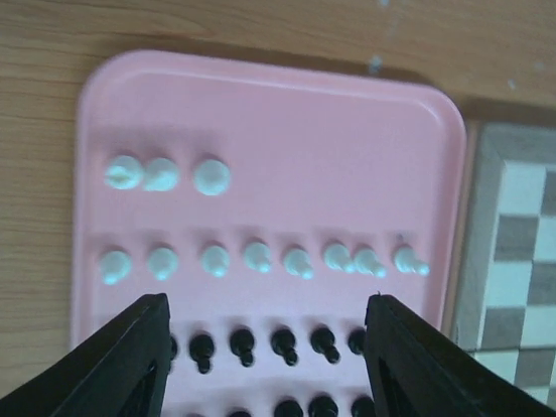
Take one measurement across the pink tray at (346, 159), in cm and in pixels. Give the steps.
Physical size ≈ 22.1 cm
Edge pixels: (75, 222), (447, 269)
Size in the image = √((447 − 75)² + (269 − 222)²) = 375 px
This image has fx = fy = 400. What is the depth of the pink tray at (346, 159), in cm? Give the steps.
Depth = focal length × physical size ÷ size in the image = 400 × 22.1 ÷ 375 = 23.6 cm
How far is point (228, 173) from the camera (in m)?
0.22
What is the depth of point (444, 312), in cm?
24.9
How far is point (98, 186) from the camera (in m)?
0.21
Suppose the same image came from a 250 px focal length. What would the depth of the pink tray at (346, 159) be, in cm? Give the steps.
Depth = focal length × physical size ÷ size in the image = 250 × 22.1 ÷ 375 = 14.7 cm
